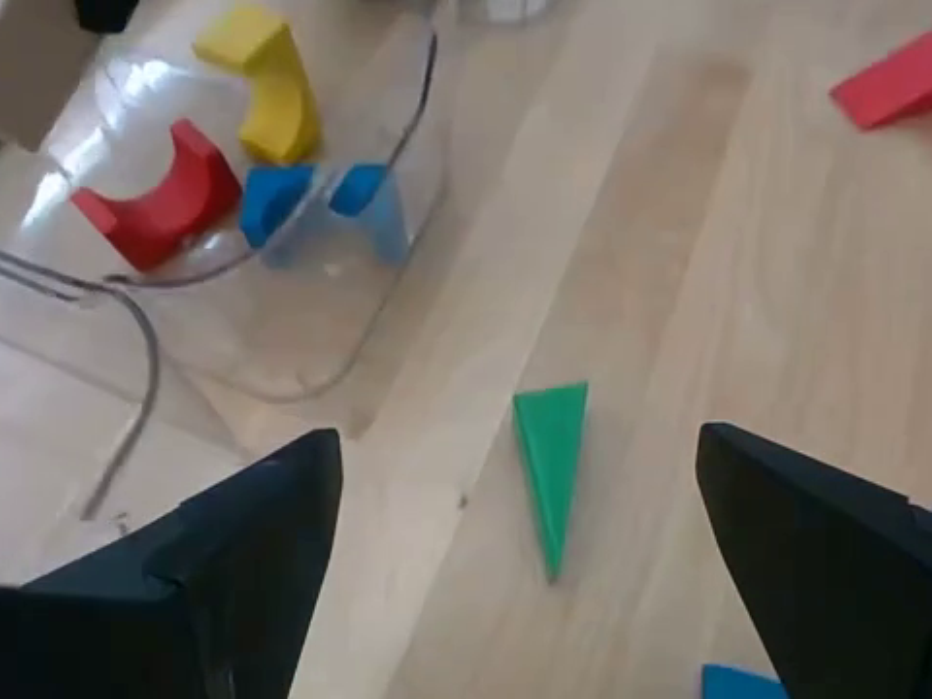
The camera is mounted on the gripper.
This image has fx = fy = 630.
Would you disagree or agree with calling it a mistake to say the yellow arch @ (268, 98) is right of the gripper from the camera's view? -> Agree
Which side of the photo, bottom or top, should a crop start from so that the red arch @ (150, 195) disappears before the green wedge @ (548, 476)? -> Top
Splitting the picture with one vertical line so the green wedge @ (548, 476) and the red arch @ (150, 195) land on different sides, which side gets the green wedge @ (548, 476): left or right? -> Right
After mirroring the image top-to-bottom, on which side of the gripper, right or left, would the yellow arch @ (268, 98) sit? -> Left
If the robot pushed the red arch @ (150, 195) sideways toward the green wedge @ (548, 476), would it push to the left or right, as seen by the camera? -> Right
